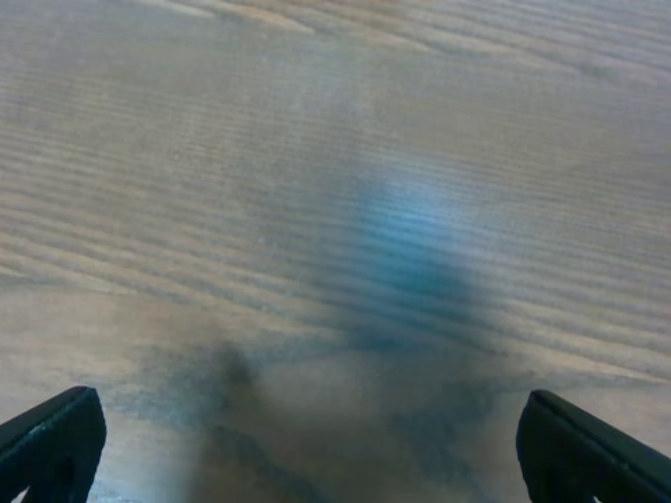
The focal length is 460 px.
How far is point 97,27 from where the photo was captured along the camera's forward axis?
0.255m

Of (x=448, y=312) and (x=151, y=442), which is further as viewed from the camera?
(x=448, y=312)

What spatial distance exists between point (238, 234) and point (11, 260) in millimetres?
96

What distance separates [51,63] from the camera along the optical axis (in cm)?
23.8

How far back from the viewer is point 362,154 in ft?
0.756

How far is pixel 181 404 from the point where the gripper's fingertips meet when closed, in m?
0.090

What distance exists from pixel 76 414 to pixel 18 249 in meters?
0.138

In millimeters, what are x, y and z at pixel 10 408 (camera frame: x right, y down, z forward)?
(-119, 58, 157)

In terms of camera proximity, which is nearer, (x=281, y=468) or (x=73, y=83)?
(x=281, y=468)

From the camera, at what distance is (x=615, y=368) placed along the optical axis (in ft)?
0.631

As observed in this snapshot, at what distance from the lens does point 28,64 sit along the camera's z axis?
9.29 inches

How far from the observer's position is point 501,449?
0.172m

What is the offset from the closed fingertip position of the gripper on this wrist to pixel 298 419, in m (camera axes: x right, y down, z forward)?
(-0.007, 0.029, 0.073)

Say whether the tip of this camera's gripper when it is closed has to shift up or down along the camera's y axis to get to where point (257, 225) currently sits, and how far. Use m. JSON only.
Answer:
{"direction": "up", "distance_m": 0.046}

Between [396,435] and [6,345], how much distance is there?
154mm

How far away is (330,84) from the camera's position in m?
0.252

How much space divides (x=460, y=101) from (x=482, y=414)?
0.166 metres

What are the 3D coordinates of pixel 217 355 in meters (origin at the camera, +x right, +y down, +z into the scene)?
(-0.047, 0.041, 0.176)

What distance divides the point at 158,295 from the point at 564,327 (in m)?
0.171

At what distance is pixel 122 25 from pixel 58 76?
0.051 metres

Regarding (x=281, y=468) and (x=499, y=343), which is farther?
(x=499, y=343)

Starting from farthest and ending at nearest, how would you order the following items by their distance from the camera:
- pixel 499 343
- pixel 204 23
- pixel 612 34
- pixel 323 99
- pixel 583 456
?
pixel 612 34 > pixel 204 23 > pixel 323 99 > pixel 499 343 > pixel 583 456

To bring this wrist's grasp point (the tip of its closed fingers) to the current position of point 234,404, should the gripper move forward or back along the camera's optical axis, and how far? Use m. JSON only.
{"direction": "forward", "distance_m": 0.073}

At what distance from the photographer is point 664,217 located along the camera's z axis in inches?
9.14

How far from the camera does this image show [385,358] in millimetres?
183

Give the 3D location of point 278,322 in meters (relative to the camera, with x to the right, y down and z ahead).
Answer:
(-0.024, 0.029, 0.185)

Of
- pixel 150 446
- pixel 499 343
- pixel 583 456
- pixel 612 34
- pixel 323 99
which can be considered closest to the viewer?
pixel 583 456
